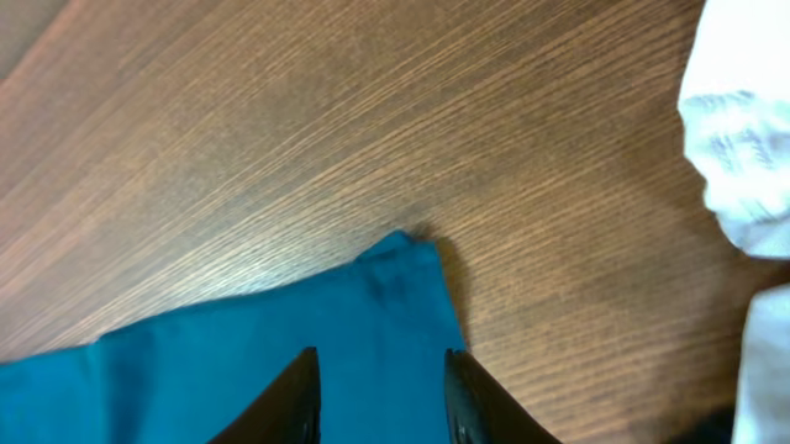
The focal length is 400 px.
### Is the white garment at pixel 733,105 less than 30 cm from where the fingers end?
yes

### How far should you strafe to line up with the blue cloth at pixel 154,386?
left by 14.3 cm

### Vertical offset of the blue cloth at pixel 154,386 w.r.t. gripper axis, tool frame.
down by 11.9 cm

